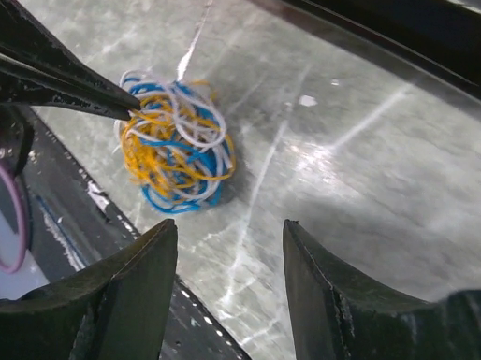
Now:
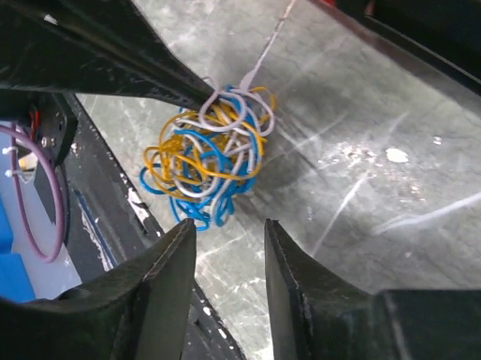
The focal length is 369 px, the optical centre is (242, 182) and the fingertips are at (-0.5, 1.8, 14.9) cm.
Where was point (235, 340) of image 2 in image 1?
[197, 297]
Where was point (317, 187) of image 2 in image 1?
[250, 140]
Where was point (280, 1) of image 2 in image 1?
out of view
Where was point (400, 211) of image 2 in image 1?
[315, 144]
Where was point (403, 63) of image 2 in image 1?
[302, 26]
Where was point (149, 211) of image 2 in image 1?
[109, 199]
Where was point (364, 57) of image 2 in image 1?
[274, 26]
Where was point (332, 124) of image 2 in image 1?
[256, 86]
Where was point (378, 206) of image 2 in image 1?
[298, 145]
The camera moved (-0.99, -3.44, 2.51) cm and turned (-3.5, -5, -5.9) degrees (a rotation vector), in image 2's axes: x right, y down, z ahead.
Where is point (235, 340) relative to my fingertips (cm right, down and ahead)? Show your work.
Same point in image 1: (197, 297)
Lens distortion: small
Corrected for the turn = (197, 297) rotated by (3.5, 5, 5.9) degrees = (220, 268)
Shift in y = 268 - 340 = -72 px
Pixels from centre = 268 - 182 = 86 px
Depth = (focal length × move down - pixels from centre × move ahead) / shift = (369 × (-3.44) - 86 × 2.51) / (-72) = (-1269.36 - 215.86) / (-72) = -1485.22 / (-72) = 20.6 cm
Right of the camera = (x - centre x) × depth / focal length = (235 - 242) × 20.6 / 369 = -0.4 cm
Down from the camera = (y - centre y) × depth / focal length = (340 - 182) × 20.6 / 369 = 8.8 cm
Offset = (right, down, depth) - fingertips = (-0.4, 8.8, 20.6) - (-0.5, 1.8, 14.9) = (0.1, 7.0, 5.7) cm
Between the fingers? no
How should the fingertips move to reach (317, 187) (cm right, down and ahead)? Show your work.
Same point in image 1: (250, 140)
Lens distortion: small
Corrected for the turn = (250, 140) rotated by (3.5, 5, 5.9) degrees = (288, 119)
Shift in y = 119 - 187 = -68 px
Pixels from centre = 119 - 182 = -63 px
Depth = (focal length × move down - pixels from centre × move ahead) / shift = (369 × (-3.44) - (-63) × 2.51) / (-68) = (-1269.36 - (-158.13)) / (-68) = -1111.23 / (-68) = 16.3 cm
Right of the camera = (x - centre x) × depth / focal length = (317 - 242) × 16.3 / 369 = 3.3 cm
Down from the camera = (y - centre y) × depth / focal length = (187 - 182) × 16.3 / 369 = 0.2 cm
Offset = (right, down, depth) - fingertips = (3.3, 0.2, 16.3) - (-0.5, 1.8, 14.9) = (3.8, -1.6, 1.4) cm
Between the fingers? no
